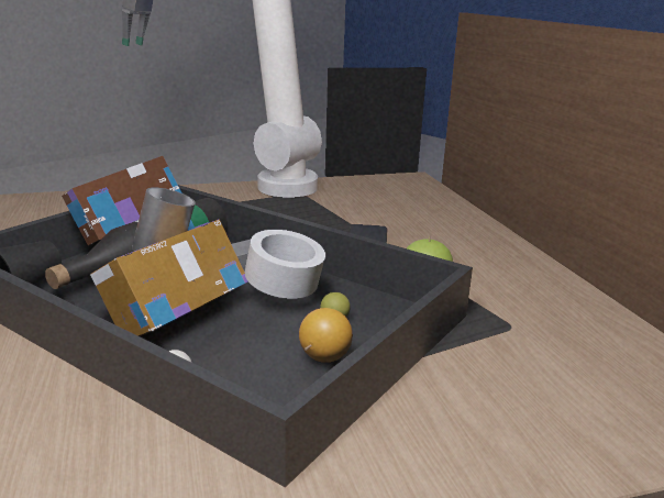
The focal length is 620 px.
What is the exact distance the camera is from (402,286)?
2.931 feet

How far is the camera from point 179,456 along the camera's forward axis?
591mm

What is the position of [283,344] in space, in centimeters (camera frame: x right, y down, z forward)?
(-6.1, 12.0, 77.5)

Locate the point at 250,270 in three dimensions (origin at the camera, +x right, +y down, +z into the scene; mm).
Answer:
(-110, 30, 832)

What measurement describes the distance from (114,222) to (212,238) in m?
0.214

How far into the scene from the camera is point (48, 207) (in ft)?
3.999

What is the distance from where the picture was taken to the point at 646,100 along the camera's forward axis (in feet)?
2.966

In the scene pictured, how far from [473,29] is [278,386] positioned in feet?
3.252

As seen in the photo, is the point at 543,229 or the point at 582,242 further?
the point at 543,229

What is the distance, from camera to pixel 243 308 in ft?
2.813

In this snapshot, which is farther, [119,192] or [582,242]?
[582,242]

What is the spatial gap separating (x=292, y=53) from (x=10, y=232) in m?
0.642

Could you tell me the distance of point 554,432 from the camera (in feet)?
2.105

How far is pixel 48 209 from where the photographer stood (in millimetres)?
1207

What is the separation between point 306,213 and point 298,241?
35.1cm

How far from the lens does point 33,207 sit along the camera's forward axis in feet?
3.990

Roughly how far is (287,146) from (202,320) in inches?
21.18

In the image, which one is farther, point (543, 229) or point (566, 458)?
point (543, 229)

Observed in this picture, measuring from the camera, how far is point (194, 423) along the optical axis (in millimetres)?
612

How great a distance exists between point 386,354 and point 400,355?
39 mm

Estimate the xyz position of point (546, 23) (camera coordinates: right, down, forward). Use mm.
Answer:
(384, -402, 1112)

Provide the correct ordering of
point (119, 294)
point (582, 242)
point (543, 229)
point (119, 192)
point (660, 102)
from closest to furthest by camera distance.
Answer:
point (119, 294) → point (660, 102) → point (119, 192) → point (582, 242) → point (543, 229)

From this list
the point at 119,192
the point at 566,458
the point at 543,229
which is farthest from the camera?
the point at 543,229
